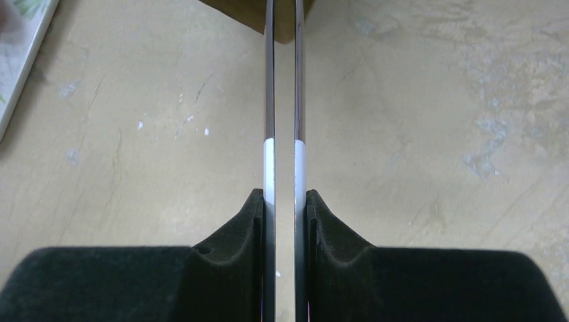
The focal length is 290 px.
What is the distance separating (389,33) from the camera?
27.3cm

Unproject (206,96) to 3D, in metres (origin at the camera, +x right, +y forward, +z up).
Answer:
(-0.084, 0.292, 0.069)

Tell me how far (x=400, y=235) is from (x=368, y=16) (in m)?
0.216

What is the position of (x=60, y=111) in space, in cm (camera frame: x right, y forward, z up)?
(-24.5, 30.4, 5.7)

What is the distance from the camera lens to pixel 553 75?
266 millimetres

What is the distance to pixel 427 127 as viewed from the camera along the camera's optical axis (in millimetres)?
278

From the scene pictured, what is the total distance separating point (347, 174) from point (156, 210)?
20.4 cm

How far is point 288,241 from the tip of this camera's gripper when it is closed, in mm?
162

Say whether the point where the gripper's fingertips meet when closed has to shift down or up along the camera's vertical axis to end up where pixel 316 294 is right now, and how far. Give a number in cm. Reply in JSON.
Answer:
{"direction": "down", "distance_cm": 2.7}

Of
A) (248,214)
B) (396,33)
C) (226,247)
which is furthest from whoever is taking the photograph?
(396,33)

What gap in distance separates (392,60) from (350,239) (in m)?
0.240

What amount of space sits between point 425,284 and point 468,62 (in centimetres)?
30.4

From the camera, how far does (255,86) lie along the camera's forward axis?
0.942ft

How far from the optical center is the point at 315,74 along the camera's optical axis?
11.07 inches

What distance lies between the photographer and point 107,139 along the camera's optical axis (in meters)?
0.304

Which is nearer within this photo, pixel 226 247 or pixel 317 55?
pixel 226 247

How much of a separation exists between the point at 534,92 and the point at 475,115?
57 millimetres

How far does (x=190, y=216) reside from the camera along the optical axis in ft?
0.999

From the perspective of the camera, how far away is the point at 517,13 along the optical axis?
263mm

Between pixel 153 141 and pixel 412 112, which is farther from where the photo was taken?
pixel 153 141

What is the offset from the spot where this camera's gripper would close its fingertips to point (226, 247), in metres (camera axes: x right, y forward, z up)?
(-0.015, -0.073, -0.006)

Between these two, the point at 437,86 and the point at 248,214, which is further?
the point at 437,86

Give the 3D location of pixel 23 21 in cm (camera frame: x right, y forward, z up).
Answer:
(-27.1, 29.1, 14.6)

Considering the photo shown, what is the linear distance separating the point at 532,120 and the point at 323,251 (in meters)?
0.300

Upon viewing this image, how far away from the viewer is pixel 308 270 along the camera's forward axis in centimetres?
10.9

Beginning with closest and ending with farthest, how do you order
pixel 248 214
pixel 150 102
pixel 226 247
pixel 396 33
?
1. pixel 226 247
2. pixel 248 214
3. pixel 396 33
4. pixel 150 102

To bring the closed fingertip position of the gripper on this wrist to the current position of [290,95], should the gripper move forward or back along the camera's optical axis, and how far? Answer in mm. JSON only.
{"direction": "forward", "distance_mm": 135}
